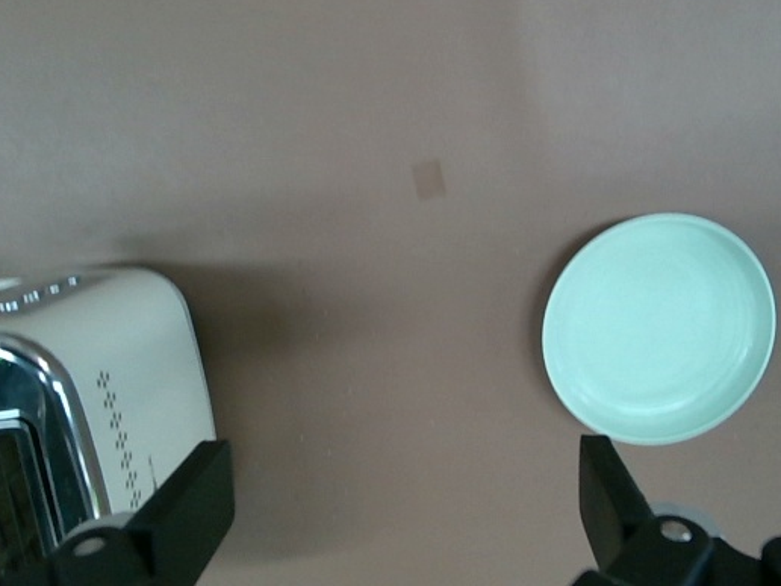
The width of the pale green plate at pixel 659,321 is 19.7 centimeters.
